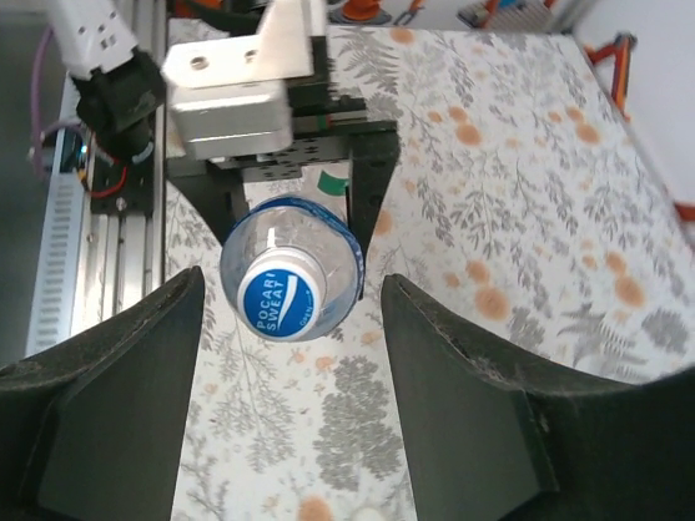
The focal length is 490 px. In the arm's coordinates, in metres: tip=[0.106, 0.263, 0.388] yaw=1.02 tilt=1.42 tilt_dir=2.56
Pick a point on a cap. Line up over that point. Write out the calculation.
Cap: pixel (283, 287)
Where the gripper would land: (282, 310)
Error right in the image ≈ 0.000 m
Error up in the image ≈ 0.007 m
Image right, in the arm's axes = (cos(yaw), sin(yaw)) = (cos(1.02), sin(1.02)) = (0.523, 0.852)
Image up, in the arm's axes = (-sin(yaw), cos(yaw)) = (-0.852, 0.523)
Move = error right × image right + error up × image up = 0.000 × (0.523, 0.852) + 0.007 × (-0.852, 0.523) = (-0.006, 0.004) m
New position = tip + move = (0.106, 0.263) + (-0.006, 0.004) = (0.100, 0.267) m
Distance to move = √((-0.006)² + 0.004²) = 0.007 m
Lined up already (within 0.02 m)? 0.007 < 0.02, so yes
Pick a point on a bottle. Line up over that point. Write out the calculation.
Bottle: pixel (291, 258)
Where the gripper would land: (282, 310)
Error right in the image ≈ 0.002 m
Error up in the image ≈ 0.018 m
Image right, in the arm's axes = (cos(yaw), sin(yaw)) = (cos(1.02), sin(1.02)) = (0.523, 0.852)
Image up, in the arm's axes = (-sin(yaw), cos(yaw)) = (-0.852, 0.523)
Move = error right × image right + error up × image up = 0.002 × (0.523, 0.852) + 0.018 × (-0.852, 0.523) = (-0.014, 0.011) m
New position = tip + move = (0.106, 0.263) + (-0.014, 0.011) = (0.092, 0.274) m
Distance to move = √((-0.014)² + 0.011²) = 0.018 m
Lined up already (within 0.02 m)? 0.018 < 0.02, so yes
